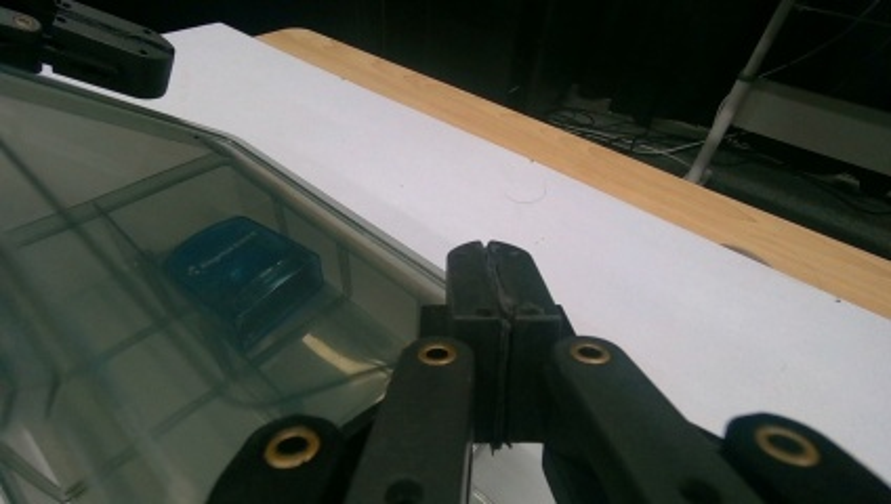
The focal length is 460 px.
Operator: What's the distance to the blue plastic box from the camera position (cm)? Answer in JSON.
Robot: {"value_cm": 21.3}
